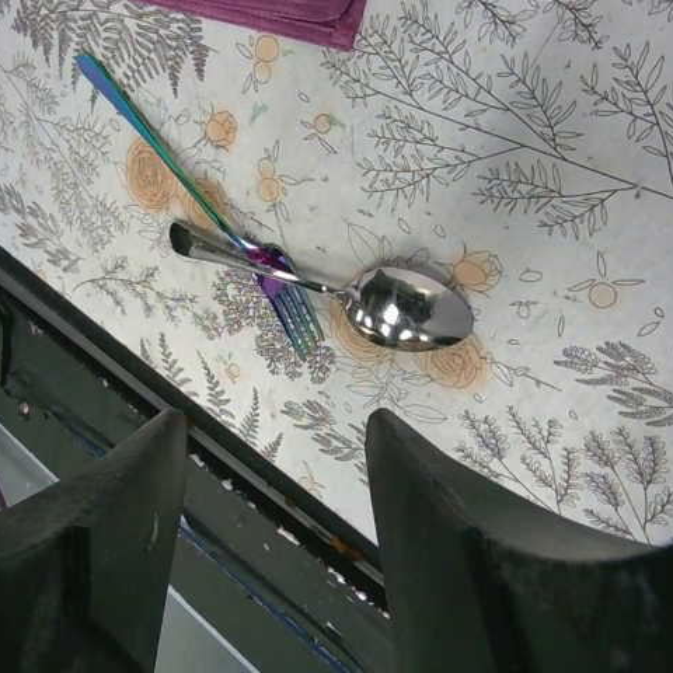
how far the spoon from gripper fingers
Options: 24.5 centimeters | 48.7 centimeters | 6.2 centimeters | 12.4 centimeters
12.4 centimeters
